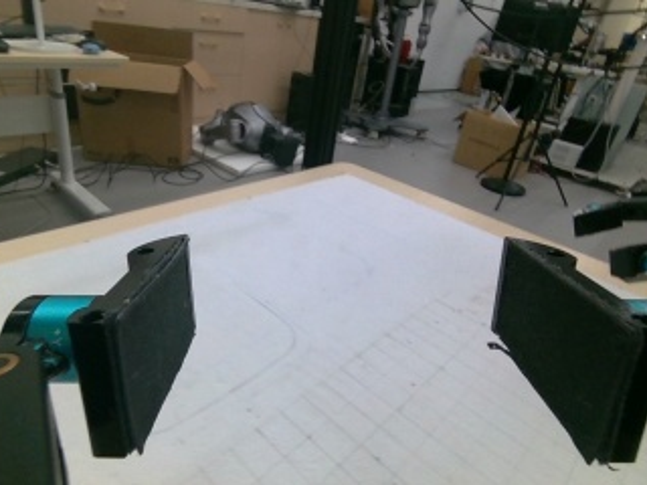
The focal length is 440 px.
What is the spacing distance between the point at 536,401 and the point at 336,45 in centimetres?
129.0

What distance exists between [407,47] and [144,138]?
8.519ft

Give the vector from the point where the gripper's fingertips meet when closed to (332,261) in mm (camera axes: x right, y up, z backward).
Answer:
(5, -12, -329)

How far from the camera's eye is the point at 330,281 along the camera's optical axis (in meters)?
0.410

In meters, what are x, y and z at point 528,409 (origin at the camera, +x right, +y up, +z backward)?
(0.141, -0.115, -0.307)

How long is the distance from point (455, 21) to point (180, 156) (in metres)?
3.703

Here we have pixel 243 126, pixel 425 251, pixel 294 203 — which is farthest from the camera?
pixel 243 126

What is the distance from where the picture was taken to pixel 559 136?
3.223 meters

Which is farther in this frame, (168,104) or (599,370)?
(168,104)

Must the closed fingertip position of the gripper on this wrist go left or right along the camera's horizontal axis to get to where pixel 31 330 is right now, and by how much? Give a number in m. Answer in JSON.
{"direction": "left", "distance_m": 0.055}

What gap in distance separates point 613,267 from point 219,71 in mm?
2932

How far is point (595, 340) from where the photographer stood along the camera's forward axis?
72 millimetres

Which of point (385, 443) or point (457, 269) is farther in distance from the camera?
point (457, 269)

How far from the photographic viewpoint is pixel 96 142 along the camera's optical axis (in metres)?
2.228

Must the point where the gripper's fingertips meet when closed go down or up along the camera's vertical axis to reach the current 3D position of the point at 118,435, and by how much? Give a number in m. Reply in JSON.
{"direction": "down", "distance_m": 0.023}

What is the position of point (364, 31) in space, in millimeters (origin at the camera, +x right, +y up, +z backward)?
(325, 1680, -3496)

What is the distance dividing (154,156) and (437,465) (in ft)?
7.684

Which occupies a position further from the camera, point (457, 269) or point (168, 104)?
point (168, 104)

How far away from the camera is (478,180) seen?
284.5 centimetres

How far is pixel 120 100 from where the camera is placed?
2.124 metres

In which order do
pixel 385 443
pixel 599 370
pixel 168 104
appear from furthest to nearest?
pixel 168 104
pixel 385 443
pixel 599 370

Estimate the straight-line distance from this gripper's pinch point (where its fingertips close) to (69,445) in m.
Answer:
0.208

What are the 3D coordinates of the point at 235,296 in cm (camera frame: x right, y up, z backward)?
(-7.5, -4.5, -36.9)

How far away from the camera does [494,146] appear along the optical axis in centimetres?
291.1

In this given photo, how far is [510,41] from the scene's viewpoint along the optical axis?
3.359 m

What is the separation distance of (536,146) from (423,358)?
3227mm

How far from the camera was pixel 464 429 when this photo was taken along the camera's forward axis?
28.3 cm
